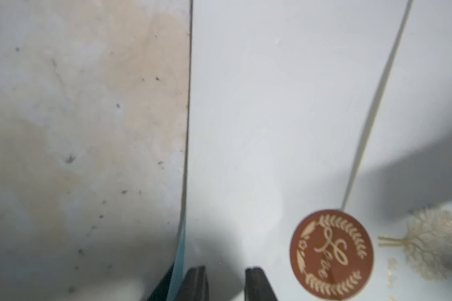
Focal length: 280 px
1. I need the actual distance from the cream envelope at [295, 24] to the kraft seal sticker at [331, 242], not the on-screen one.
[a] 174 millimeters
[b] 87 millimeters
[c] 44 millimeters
b
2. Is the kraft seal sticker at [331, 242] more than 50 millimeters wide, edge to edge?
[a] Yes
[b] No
b
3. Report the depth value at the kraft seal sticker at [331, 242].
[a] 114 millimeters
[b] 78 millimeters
a
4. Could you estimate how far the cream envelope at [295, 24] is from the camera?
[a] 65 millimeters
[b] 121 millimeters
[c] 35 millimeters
b
